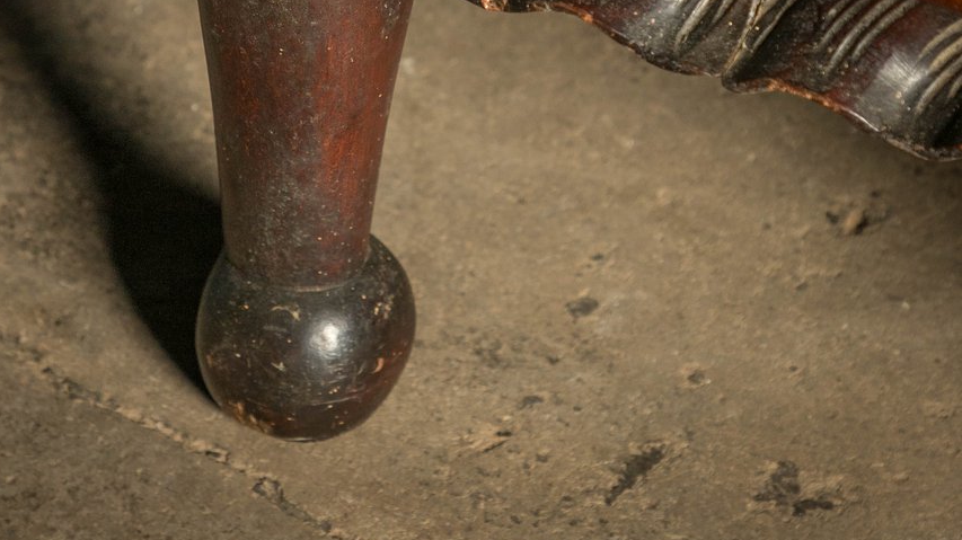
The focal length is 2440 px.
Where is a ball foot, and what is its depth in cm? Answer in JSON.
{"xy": [305, 347], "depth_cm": 79.7}
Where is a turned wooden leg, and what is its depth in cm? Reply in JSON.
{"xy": [298, 175], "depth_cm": 76.3}
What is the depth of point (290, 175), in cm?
76.3
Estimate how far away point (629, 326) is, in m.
0.890
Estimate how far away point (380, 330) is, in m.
0.810
